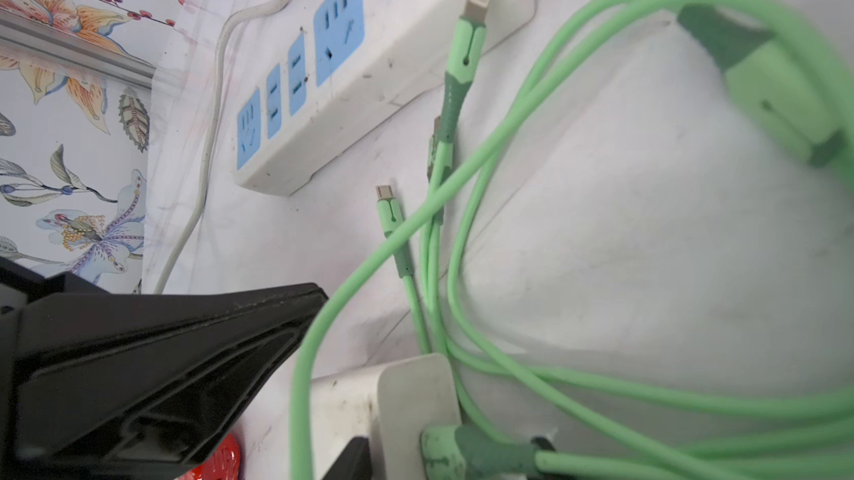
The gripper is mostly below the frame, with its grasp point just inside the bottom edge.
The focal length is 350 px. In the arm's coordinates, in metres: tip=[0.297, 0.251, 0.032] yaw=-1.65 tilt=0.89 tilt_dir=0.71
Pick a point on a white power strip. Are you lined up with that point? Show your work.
White power strip: at (373, 21)
Spot straight below the gripper: (451, 463)
Error right in the picture ≈ -0.029 m
Error up in the picture ≈ 0.133 m
Picture right, in the arm's axes = (cos(yaw), sin(yaw)) = (cos(-1.65), sin(-1.65)) = (-0.079, -0.997)
Picture up, in the arm's axes = (-sin(yaw), cos(yaw)) = (0.997, -0.079)
Move = error right × picture right + error up × picture up = -0.029 × (-0.079, -0.997) + 0.133 × (0.997, -0.079) = (0.135, 0.018) m
Goal = tip + move = (0.297, 0.251) + (0.135, 0.018) = (0.432, 0.269) m
Distance to move = √(0.135² + 0.018²) = 0.136 m
Lined up (within 0.02 m)? 0.136 ≥ 0.02, so no
